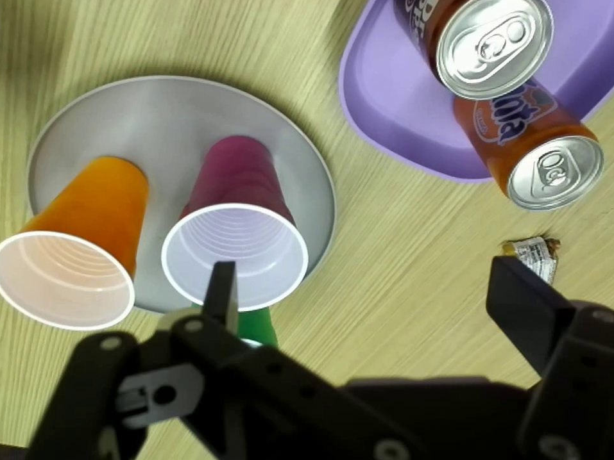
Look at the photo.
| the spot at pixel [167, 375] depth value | 10.4 cm |
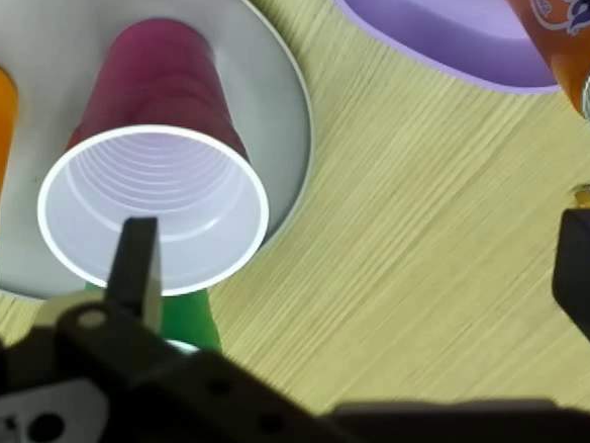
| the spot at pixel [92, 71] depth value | 37.9 cm |
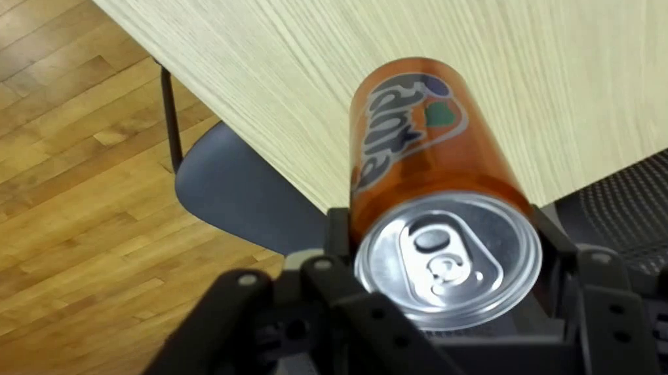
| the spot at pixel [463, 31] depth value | 44.0 cm |
